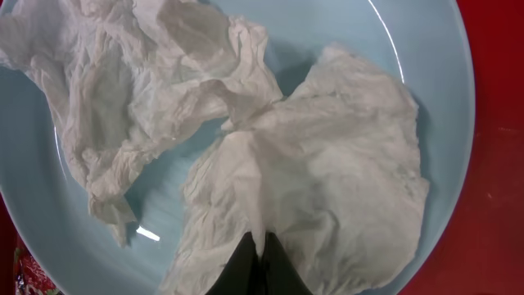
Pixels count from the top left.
right of the claw: the pale blue plate near 426,74? -> yep
Which way is the crumpled white napkin near 245,140 from the fingertips, left or right, and how far? -> 0.5 cm to the left
Work out how far the crumpled white napkin near 245,140 is from the camera's viewpoint. -> 9.7 cm
fingertips to the pale blue plate near 426,74, forward component along the approach axis only? -> 2.9 cm
Does the robot need to move its hand up or down, as its camera sees things, to point at the pale blue plate near 426,74? -> up
